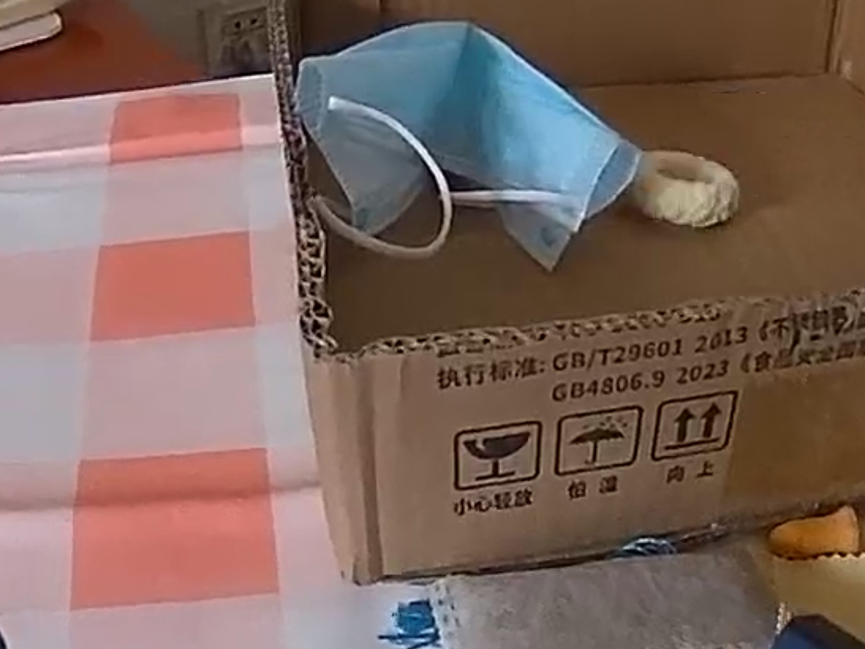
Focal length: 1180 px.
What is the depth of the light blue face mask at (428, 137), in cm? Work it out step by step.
Actual size ≈ 10.2 cm
Opposite edges: (306, 128), (639, 155)
Apparent size = sqrt((639 - 306)^2 + (155 - 128)^2) = 334 px
Depth = focal length * actual size / apparent size = 1180 * 10.2 / 334 = 36.0 cm
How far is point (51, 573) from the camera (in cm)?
30.1
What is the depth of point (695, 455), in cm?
28.1
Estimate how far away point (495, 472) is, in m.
0.274
